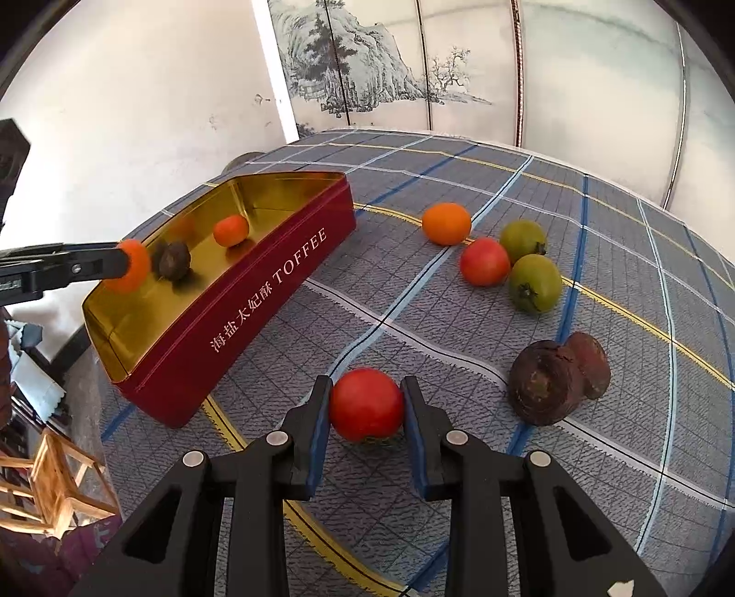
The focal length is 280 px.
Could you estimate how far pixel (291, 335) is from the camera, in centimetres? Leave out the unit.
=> 17.7
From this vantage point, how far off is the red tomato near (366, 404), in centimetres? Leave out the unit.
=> 10.1
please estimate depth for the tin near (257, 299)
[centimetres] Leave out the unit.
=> 17.3
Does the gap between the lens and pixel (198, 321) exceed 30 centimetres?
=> No.
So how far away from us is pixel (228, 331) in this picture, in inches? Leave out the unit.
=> 6.2
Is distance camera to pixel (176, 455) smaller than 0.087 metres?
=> No.
